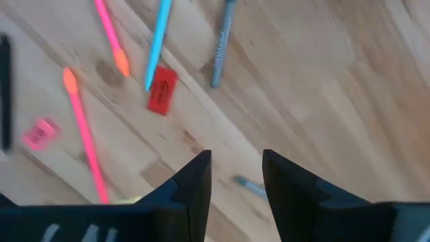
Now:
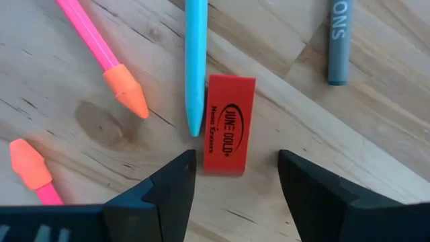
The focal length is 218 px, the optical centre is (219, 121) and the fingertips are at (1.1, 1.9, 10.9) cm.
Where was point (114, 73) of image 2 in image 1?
[117, 52]
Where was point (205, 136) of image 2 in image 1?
[150, 91]
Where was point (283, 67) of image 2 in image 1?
[192, 71]
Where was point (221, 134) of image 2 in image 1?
[157, 92]
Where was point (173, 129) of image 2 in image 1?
[137, 84]
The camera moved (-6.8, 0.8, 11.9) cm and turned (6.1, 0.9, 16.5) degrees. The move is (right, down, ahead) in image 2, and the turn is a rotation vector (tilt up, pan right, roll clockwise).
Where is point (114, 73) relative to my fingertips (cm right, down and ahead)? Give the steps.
Match in image 1: (117, 52)
Lens distortion: small
Without the rotation = (117, 52) rotated by (-6.1, -0.9, -16.5) degrees = (103, 108)
Parallax in y = 108 - 73 = 35 px
Pixels from centre = 108 - 121 = -13 px
Depth = (focal length * move down - pixels from centre * move ahead) / parallax = (218 * 0.8 - (-13) * 11.9) / 35 = (174.4 - (-154.7)) / 35 = 329.1 / 35 = 9.4 cm
Right of the camera = (x - centre x) * depth / focal length = (114 - 219) * 9.4 / 218 = -4.5 cm
Down from the camera = (y - centre y) * depth / focal length = (73 - 121) * 9.4 / 218 = -2.1 cm
From the fingertips = (right, down, depth) - fingertips = (-4.5, -2.1, 9.4) - (1.1, 1.9, 10.9) = (-5.6, -4.0, -1.5) cm
Between the fingers? no
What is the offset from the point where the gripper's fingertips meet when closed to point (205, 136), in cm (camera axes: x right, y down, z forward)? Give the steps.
Match in image 1: (150, 91)
Lens distortion: small
Without the rotation = (150, 91) rotated by (-6.1, -0.9, -16.5) degrees = (144, 135)
Parallax in x = 144 - 205 = -61 px
Pixels from centre = 144 - 219 = -75 px
Depth = (focal length * move right - pixels from centre * move ahead) / parallax = (218 * (-6.8) - (-75) * 11.9) / (-61) = (-1482.4 - (-892.5)) / (-61) = -589.9 / (-61) = 9.7 cm
Right of the camera = (x - centre x) * depth / focal length = (205 - 219) * 9.7 / 218 = -0.6 cm
Down from the camera = (y - centre y) * depth / focal length = (136 - 121) * 9.7 / 218 = 0.7 cm
From the fingertips = (right, down, depth) - fingertips = (-0.6, 0.7, 9.7) - (1.1, 1.9, 10.9) = (-1.7, -1.2, -1.2) cm
Between the fingers? maybe
